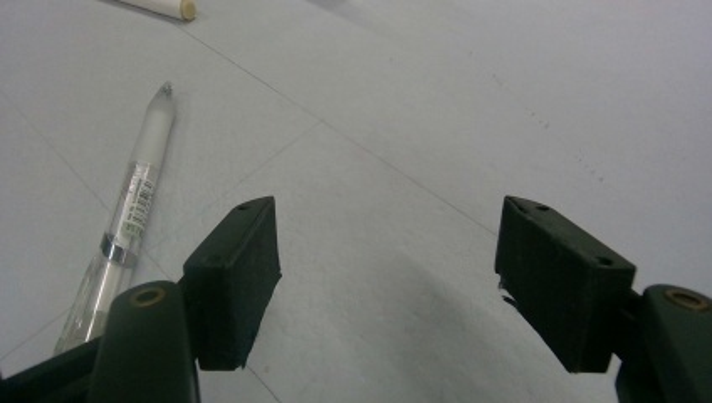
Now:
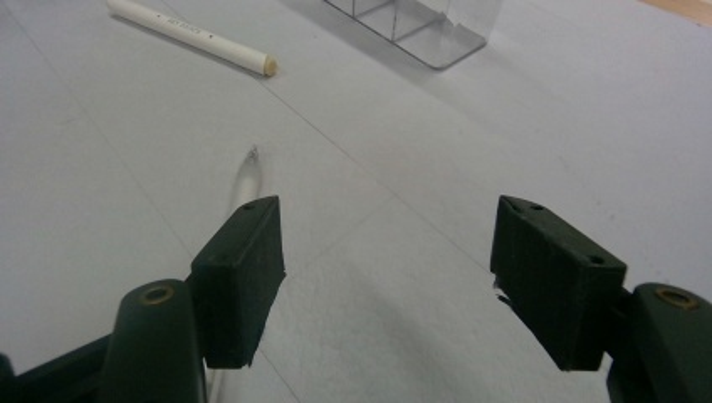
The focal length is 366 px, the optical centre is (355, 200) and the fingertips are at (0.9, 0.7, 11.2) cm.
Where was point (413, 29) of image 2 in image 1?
out of view
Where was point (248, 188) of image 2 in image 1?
[159, 121]
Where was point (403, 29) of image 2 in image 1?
out of view
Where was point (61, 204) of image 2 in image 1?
out of view
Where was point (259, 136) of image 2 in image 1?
[178, 78]
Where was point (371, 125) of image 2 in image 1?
[297, 57]
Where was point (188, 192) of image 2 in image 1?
[94, 133]
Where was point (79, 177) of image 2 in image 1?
out of view
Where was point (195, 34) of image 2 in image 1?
out of view
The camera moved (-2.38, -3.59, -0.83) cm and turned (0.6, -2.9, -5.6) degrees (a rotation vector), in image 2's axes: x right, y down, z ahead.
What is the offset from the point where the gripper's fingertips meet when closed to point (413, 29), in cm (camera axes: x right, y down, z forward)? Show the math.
Same point in image 1: out of view, so can't triangulate
Depth by eye ≈ 24.1 cm
Right of the camera ≈ 3.9 cm
Down from the camera ≈ -11.4 cm
From the fingertips = (right, down, depth) - fingertips = (3.9, -11.4, 24.1) - (0.9, 0.7, 11.2) = (3.0, -12.1, 12.9) cm
Would closing now pinch that exact spot? no
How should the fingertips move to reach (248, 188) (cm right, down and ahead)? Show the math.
Same point in image 1: (159, 121)
Lens distortion: small
With the camera's turn undone = (159, 121) rotated by (-0.6, 2.9, 5.6) degrees = (191, 110)
Shift in y = 110 - 188 = -78 px
Pixels from centre = 110 - 200 = -90 px
Depth = (focal length × move down - pixels from centre × move ahead) / shift = (366 × (-3.59) - (-90) × (-0.83)) / (-78) = (-1313.94 - 74.7) / (-78) = -1388.64 / (-78) = 17.8 cm
Right of the camera = (x - centre x) × depth / focal length = (248 - 355) × 17.8 / 366 = -5.2 cm
Down from the camera = (y - centre y) × depth / focal length = (188 - 200) × 17.8 / 366 = -0.6 cm
From the fingertips = (right, down, depth) - fingertips = (-5.2, -0.6, 17.8) - (0.9, 0.7, 11.2) = (-6.1, -1.3, 6.6) cm
Would closing now pinch that exact spot? no
